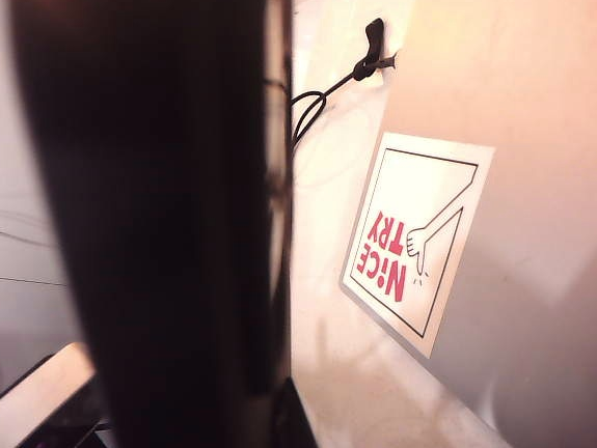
**At what distance from the camera does the sticker appear? If it isn't there, say 'missing'.**
21.9 centimetres

**How far off is the surface at 63,384 from whoever took this picture?**
17.4 centimetres

**The surface at 507,32 and the surface at 550,179: which one is nearer to the camera?**
The surface at 550,179

